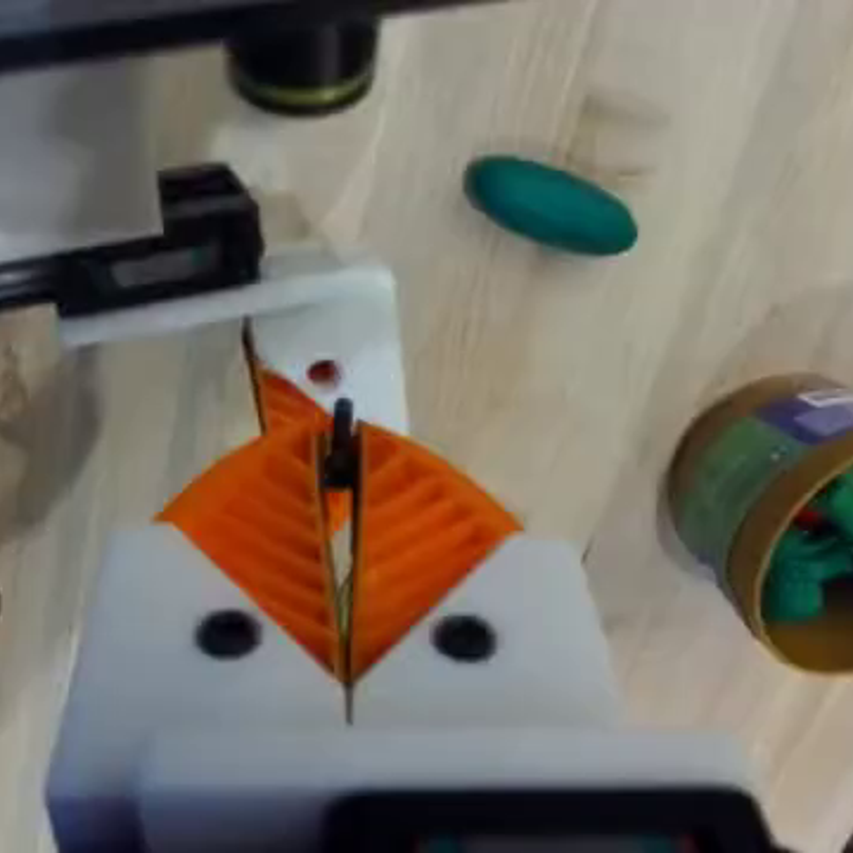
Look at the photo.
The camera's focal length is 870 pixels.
the vegetable seen at [553, 202] measured length: 8.9 centimeters
the vegetable seen at [553, 202] aperture needed: 3.4 centimeters
d(the vegetable seen at [553, 202], the counter seen at [614, 356]): 10.7 centimeters
estimated 3D distance, the bucket seen at [740, 484] to the thin black pin seen at [340, 427]: 32.1 centimeters
estimated depth of the vegetable seen at [553, 202]: 39.6 centimeters
